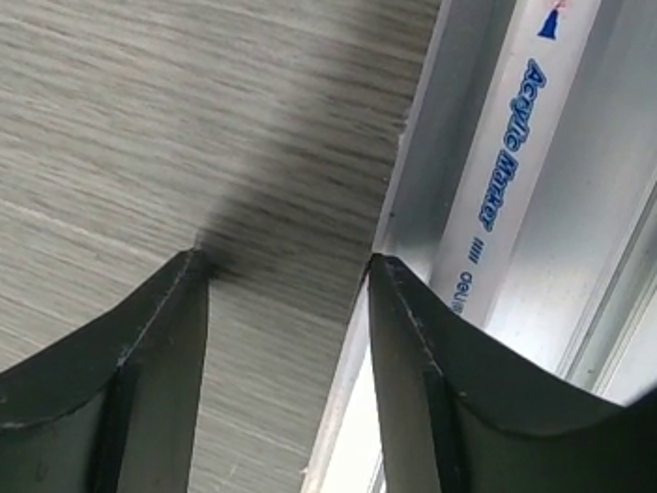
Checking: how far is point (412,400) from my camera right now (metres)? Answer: 0.092 m from the camera.
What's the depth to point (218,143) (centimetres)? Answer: Depth: 13.8 cm.
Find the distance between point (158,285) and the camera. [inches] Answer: Looks like 4.7 in.
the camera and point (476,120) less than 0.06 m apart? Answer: nope
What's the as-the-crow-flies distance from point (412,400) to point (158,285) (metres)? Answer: It's about 0.048 m.
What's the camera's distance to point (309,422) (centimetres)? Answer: 16.8 cm, roughly.
